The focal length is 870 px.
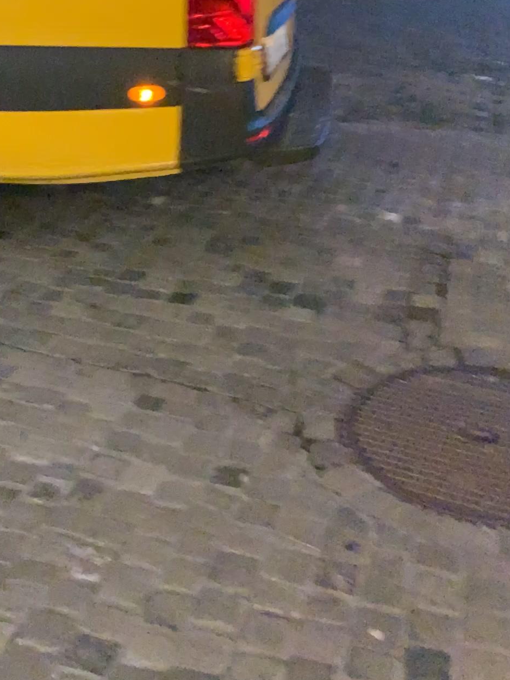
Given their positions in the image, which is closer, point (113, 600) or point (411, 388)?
point (113, 600)

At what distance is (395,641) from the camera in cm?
167

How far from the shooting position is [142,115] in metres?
2.76

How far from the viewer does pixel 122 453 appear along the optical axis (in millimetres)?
2192

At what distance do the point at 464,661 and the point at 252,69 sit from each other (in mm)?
1805

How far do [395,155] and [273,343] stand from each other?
81.8 inches

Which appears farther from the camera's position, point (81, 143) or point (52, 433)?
point (81, 143)

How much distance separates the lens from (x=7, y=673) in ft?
5.10

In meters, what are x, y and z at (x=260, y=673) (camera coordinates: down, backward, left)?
(0.61, -1.59, -0.01)

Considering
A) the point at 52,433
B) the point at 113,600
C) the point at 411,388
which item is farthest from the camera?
the point at 411,388

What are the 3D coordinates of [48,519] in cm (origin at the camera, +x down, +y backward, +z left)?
(40, -195, 47)

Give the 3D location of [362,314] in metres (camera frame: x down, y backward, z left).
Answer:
(-0.08, -2.88, -0.36)

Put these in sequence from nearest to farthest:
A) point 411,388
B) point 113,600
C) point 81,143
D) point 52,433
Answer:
point 113,600, point 52,433, point 411,388, point 81,143

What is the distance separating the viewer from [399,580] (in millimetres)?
1820

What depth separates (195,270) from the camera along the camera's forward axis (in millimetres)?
3153

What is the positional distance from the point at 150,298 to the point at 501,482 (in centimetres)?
135

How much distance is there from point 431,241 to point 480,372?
96 cm

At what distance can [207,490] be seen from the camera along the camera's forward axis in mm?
2068

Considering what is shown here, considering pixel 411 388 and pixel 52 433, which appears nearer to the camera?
pixel 52 433

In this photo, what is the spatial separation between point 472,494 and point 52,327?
142cm

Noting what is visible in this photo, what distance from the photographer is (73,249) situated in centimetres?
329

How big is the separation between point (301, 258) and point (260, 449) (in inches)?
47.2

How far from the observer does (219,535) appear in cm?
192
